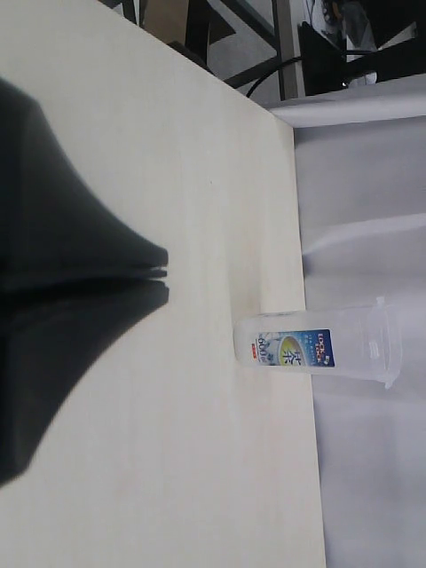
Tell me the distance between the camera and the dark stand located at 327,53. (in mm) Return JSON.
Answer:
{"result_mm": 825}
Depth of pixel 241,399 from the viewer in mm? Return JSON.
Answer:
{"result_mm": 506}
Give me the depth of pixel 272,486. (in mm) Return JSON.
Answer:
{"result_mm": 552}
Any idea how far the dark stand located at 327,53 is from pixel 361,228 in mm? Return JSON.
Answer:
{"result_mm": 405}
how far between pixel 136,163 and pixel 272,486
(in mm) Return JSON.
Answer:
{"result_mm": 419}
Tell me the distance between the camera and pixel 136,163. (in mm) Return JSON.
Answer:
{"result_mm": 391}
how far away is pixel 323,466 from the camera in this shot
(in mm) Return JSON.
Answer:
{"result_mm": 675}
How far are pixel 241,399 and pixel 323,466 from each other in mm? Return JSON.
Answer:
{"result_mm": 259}
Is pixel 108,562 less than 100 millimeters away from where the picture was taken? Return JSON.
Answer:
{"result": false}
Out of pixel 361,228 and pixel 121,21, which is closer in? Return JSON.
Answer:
{"result": "pixel 121,21"}
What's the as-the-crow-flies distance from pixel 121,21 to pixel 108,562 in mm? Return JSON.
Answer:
{"result_mm": 445}
